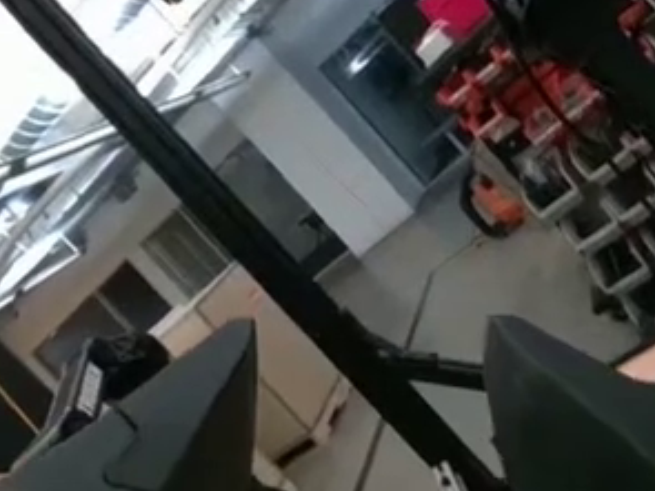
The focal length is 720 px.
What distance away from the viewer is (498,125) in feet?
7.585

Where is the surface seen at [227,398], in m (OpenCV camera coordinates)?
(-0.011, 0.017, 0.081)

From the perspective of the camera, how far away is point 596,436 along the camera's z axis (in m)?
0.075

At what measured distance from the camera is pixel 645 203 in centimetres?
214.9

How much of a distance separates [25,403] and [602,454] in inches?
107.67

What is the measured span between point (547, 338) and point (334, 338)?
634mm

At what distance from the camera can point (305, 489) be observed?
12.581 feet

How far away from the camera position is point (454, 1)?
7.292 ft

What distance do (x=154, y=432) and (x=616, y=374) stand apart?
5.2cm

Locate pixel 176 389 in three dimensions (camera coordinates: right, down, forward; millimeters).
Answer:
(-17, 16, 79)

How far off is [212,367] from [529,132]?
7.656ft

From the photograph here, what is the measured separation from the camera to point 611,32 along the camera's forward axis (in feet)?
1.928

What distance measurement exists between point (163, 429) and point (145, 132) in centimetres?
65.9

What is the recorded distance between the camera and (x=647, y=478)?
6.6cm

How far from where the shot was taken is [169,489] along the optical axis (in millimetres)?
60

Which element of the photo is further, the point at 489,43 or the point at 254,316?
the point at 254,316

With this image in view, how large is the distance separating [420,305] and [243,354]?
16.012ft

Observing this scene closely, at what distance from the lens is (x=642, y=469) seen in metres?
0.067

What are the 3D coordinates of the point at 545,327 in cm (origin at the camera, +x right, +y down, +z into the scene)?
(94.9, 35.8, 320.1)
